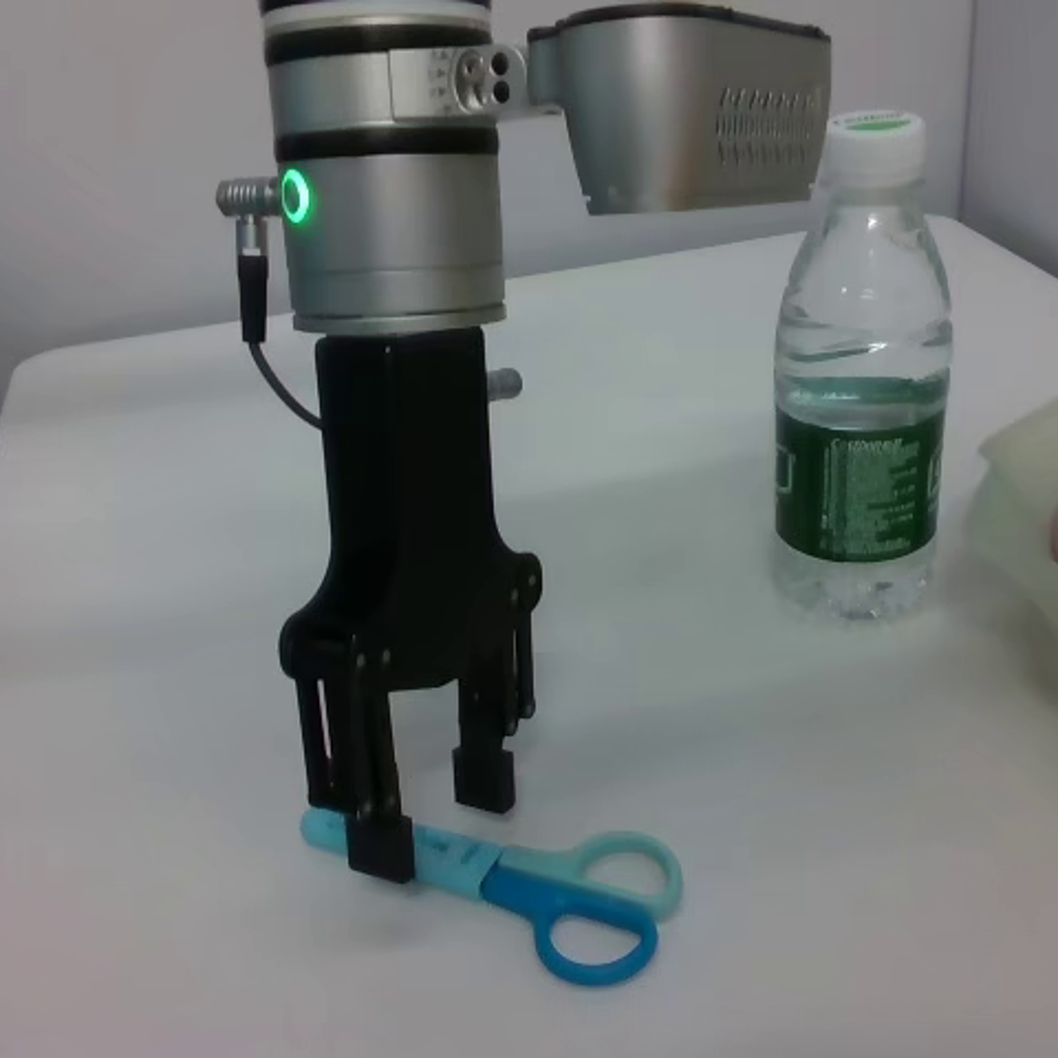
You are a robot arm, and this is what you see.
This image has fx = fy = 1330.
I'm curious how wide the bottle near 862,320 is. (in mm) 58mm
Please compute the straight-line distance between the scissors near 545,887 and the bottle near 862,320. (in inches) 8.4in
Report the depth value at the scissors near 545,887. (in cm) 39.6cm
